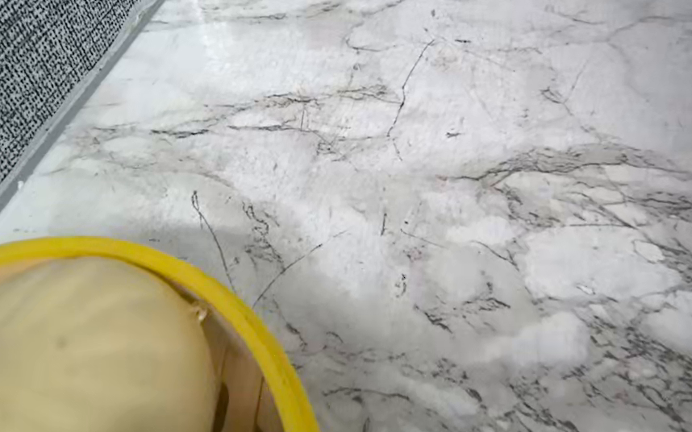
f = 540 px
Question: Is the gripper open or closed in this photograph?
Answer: No gripper can be clearly seen in the photograph, so its state cannot be determined.

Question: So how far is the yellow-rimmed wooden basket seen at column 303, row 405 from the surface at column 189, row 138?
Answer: My estimate is 17.2 cm.

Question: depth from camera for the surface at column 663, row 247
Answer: 20.9 cm or so.

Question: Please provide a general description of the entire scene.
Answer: A rounded, pale cream object sits within a yellow-rimmed container at the lower left. Most of the view is a white and grey surface with dark, marble-like veining. A dark, speckled area with a grey border is visible in the upper left corner.

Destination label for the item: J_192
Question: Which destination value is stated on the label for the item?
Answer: J_192

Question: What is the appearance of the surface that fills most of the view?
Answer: It is a white and grey surface with dark, marble-like veins.

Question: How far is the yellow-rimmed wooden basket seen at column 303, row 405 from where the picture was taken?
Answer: That's 12.7 cm.

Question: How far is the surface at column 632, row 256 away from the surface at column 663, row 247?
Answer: I get 1.3 cm.

